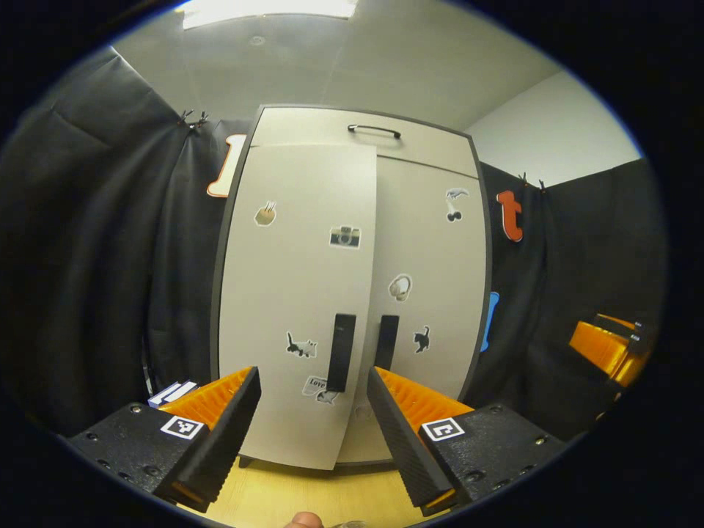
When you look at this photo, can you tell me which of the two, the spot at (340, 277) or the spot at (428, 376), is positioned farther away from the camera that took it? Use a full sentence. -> In this photo, of the spot at (340, 277) and the spot at (428, 376), the more distant one is the spot at (428, 376).
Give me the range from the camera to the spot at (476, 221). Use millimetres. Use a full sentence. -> In this image, the depth of the spot at (476, 221) is roughly 414 mm.
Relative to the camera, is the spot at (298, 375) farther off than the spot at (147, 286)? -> No
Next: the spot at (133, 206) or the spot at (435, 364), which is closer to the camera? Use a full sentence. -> Between the spot at (435, 364) and the spot at (133, 206), the nearer to the camera turns out to be the spot at (435, 364).
